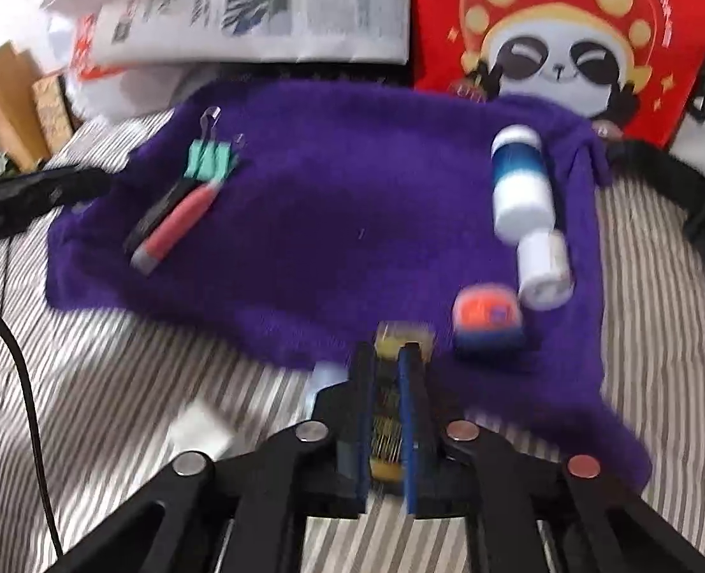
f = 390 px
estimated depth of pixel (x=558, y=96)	0.240 m
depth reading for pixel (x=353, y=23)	0.251 m
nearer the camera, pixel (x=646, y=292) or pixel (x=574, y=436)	pixel (x=574, y=436)
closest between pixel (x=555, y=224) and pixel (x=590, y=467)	pixel (x=590, y=467)
